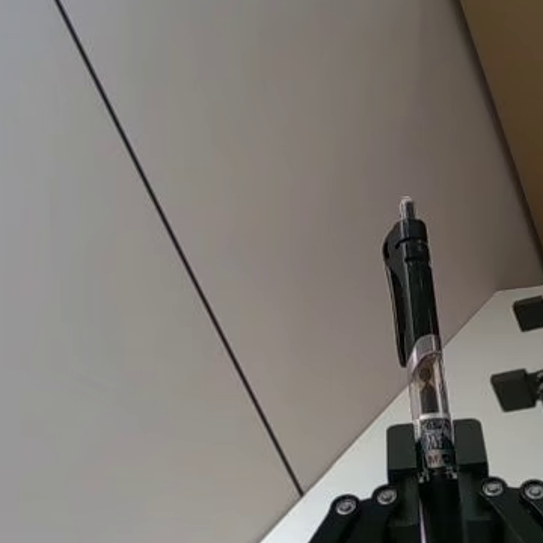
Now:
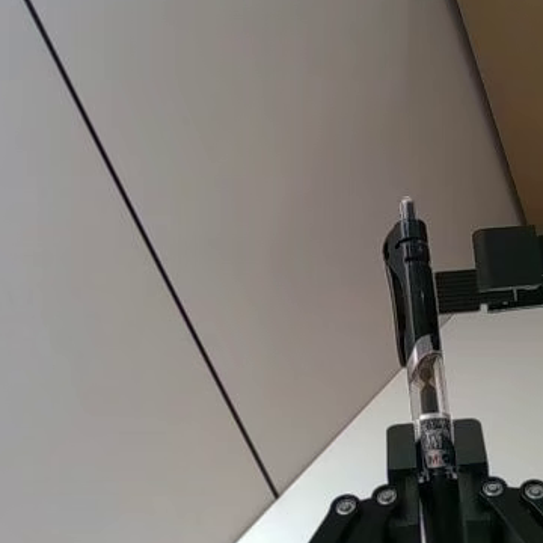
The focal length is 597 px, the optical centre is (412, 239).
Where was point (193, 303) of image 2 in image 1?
[221, 307]
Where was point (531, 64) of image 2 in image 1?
[540, 79]
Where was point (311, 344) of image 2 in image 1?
[331, 348]
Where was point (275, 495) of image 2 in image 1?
[300, 493]
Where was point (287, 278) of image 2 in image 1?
[308, 284]
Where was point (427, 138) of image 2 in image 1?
[440, 151]
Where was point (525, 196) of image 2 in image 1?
[536, 207]
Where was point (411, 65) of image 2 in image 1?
[423, 81]
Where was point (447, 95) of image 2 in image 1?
[458, 110]
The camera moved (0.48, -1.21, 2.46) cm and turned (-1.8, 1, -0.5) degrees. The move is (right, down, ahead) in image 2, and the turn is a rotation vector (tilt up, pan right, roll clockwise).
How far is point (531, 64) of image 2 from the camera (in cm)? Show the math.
Same point in image 1: (540, 79)
Lens distortion: small
With the camera's turn undone = (540, 79) rotated by (1.8, -1, 0.5) degrees = (532, 60)
Parallax in y = 60 - 64 = -4 px, too small to triangulate
Depth ~ 83.9 cm
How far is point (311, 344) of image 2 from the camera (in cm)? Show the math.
Same point in image 1: (331, 348)
Lens distortion: small
With the camera's turn undone = (331, 348) rotated by (1.8, -1, 0.5) degrees = (320, 328)
Parallax in y = 328 - 344 = -16 px
Pixels from centre = 328 - 239 = 89 px
Depth = (focal length * move down - pixels from centre * move ahead) / parallax = (597 * (-1.21) - 89 * 2.46) / (-16) = (-722.37 - 218.94) / (-16) = -941.31 / (-16) = 58.8 cm
